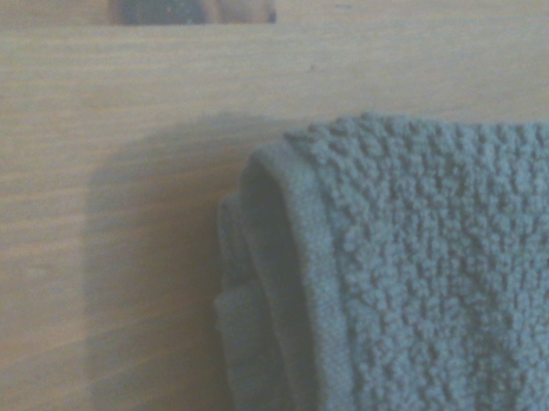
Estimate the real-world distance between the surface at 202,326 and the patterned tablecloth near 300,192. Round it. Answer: I don't see the patterned tablecloth anywhere in the frame.
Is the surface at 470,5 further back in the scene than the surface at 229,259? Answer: yes
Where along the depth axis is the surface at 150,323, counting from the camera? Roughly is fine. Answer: 127 mm
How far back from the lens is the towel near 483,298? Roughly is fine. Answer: 132 mm
